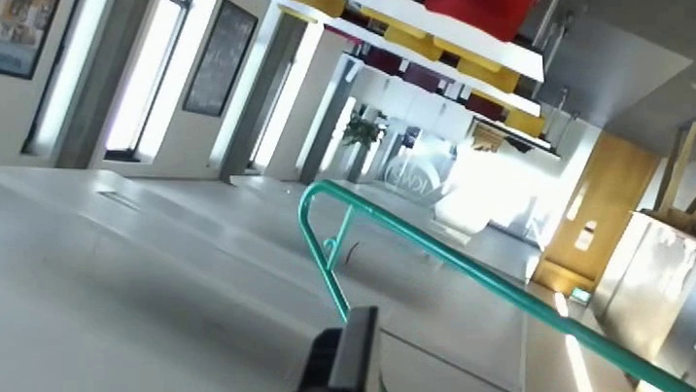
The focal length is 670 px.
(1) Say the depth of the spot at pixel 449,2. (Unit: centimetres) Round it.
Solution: The camera is 313 cm from the spot at pixel 449,2.
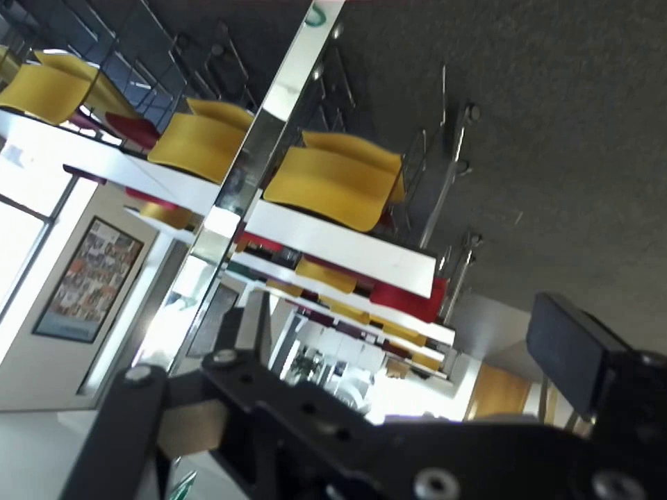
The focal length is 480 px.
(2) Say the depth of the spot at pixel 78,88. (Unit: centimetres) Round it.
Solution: The camera is 213 cm from the spot at pixel 78,88.
